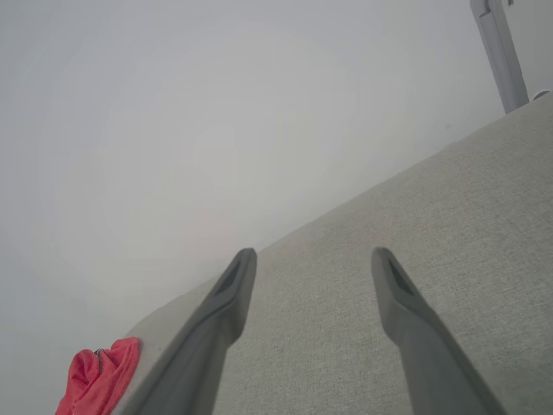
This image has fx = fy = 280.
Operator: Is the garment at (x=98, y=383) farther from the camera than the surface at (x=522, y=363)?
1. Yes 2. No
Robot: 1
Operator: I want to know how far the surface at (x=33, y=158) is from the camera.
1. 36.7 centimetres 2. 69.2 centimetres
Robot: 2
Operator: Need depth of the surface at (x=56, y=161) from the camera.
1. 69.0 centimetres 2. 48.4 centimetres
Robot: 1
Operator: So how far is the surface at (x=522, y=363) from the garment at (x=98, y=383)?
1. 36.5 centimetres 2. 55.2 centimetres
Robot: 2
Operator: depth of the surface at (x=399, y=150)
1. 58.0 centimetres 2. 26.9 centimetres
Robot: 1
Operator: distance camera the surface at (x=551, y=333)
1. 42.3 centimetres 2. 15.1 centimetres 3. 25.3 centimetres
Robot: 2
